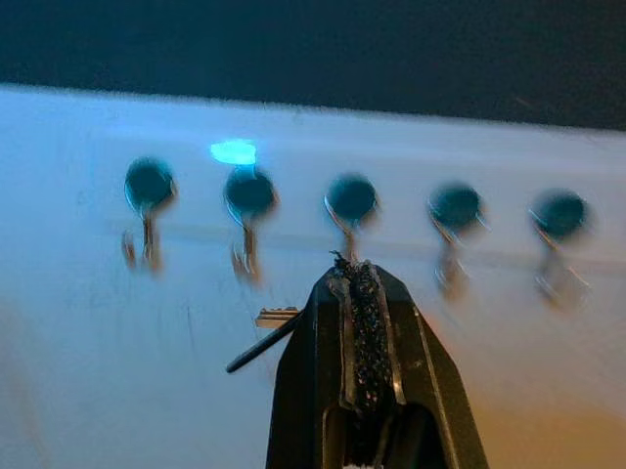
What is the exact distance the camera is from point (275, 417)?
0.229ft

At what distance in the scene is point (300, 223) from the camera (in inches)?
6.74

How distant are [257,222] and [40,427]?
0.140 meters

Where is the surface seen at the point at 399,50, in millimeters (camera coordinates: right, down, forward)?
(39, -82, 180)

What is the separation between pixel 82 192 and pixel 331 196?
4.49 inches

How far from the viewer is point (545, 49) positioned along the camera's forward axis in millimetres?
177

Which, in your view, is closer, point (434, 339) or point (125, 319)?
point (434, 339)

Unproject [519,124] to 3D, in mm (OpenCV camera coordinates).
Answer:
(90, -46, 172)

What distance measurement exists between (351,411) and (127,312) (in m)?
0.146

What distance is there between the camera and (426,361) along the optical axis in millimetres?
75

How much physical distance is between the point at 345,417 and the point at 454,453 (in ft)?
0.059

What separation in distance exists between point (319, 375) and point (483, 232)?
12.3 centimetres

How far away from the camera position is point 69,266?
0.600 ft

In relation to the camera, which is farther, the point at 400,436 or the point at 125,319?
the point at 125,319

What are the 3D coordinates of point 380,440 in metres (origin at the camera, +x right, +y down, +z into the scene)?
(0.012, 0.037, 0.070)

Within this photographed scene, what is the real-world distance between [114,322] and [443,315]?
0.147 meters

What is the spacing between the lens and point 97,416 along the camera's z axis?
0.182 meters

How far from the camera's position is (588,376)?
0.167m

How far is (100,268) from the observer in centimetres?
18.2

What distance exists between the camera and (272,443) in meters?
0.065
